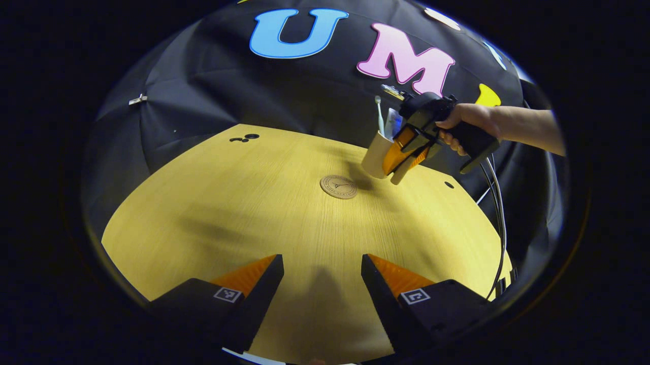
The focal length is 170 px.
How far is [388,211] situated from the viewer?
1.077 ft

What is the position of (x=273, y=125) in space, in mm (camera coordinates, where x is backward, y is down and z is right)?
(-592, -279, -201)

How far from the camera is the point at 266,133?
0.54 m

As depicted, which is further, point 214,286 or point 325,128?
point 325,128

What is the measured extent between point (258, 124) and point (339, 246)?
0.60 m

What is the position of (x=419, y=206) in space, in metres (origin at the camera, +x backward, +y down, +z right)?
(-0.369, 0.058, 0.248)

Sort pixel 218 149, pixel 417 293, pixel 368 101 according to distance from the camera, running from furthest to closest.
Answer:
pixel 368 101 → pixel 218 149 → pixel 417 293

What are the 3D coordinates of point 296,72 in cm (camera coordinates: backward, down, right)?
(-40.2, -42.3, -8.8)

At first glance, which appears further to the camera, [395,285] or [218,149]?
[218,149]

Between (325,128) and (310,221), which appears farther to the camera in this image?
(325,128)

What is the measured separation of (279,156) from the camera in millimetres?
420

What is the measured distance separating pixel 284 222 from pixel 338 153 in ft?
1.19

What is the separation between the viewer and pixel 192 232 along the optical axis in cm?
17.4

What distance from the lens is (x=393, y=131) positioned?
27.4 centimetres

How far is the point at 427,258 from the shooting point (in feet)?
0.76

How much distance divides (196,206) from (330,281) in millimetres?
249

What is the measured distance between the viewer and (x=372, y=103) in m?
0.48

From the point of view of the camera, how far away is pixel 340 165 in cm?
46.3

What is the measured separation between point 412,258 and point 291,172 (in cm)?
32.5

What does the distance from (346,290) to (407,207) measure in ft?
0.89

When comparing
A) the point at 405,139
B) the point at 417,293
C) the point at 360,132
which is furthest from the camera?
the point at 360,132

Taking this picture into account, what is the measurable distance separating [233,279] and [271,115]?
622 millimetres

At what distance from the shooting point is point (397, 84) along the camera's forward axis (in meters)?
0.41
